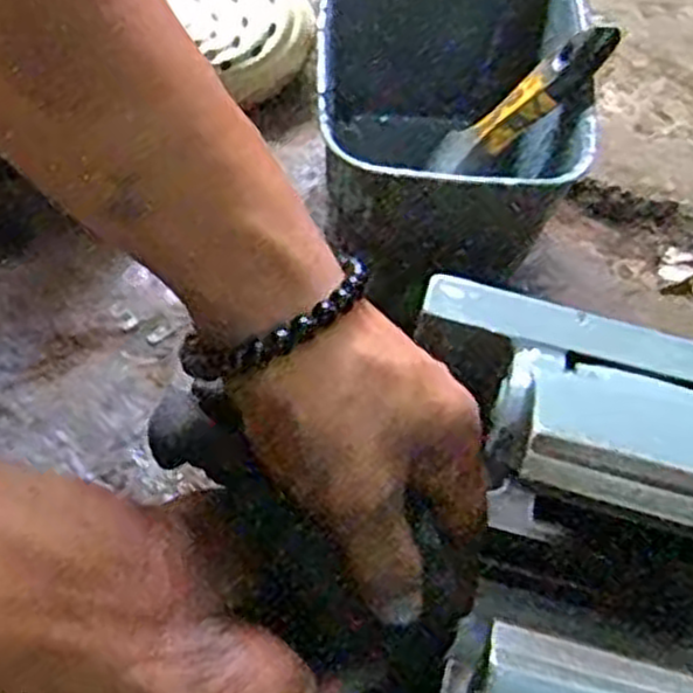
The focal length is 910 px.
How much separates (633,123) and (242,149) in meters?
0.41

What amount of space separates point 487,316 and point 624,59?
32.5 cm

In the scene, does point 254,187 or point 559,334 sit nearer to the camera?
point 254,187

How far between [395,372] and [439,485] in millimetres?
51

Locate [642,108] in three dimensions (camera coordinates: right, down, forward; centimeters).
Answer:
(19.4, -15.7, 58.3)

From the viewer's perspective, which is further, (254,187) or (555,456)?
(555,456)

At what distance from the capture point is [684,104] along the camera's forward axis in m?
0.58

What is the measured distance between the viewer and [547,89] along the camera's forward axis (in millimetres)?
401

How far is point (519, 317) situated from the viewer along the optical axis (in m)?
0.36

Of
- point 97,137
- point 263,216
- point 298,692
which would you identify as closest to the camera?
point 97,137

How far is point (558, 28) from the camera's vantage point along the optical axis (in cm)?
43.9

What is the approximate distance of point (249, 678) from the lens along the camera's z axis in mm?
273

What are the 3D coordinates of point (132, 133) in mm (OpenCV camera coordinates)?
(-54, -53, 226)

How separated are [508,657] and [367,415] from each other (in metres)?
0.08

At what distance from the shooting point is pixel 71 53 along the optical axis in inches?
8.38

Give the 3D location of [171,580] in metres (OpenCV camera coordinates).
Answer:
(-0.051, 0.068, 0.270)

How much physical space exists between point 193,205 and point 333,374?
0.205ft

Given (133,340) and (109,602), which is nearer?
(109,602)

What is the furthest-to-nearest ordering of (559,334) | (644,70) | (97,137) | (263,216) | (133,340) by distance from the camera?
(644,70) > (133,340) > (559,334) > (263,216) > (97,137)

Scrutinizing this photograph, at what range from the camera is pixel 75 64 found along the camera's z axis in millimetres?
214

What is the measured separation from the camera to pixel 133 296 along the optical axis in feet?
1.68

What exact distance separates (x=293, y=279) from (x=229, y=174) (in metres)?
0.04

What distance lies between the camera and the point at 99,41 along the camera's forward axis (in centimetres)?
21.4
